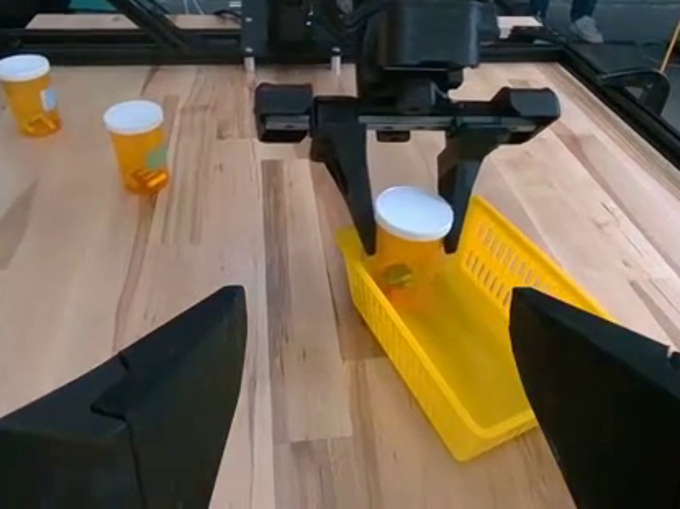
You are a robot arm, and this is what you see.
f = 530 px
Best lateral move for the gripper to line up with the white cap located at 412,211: right.
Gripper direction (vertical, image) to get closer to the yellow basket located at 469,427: down.
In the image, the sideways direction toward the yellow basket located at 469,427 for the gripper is right.
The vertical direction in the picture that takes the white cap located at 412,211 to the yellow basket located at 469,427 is down.
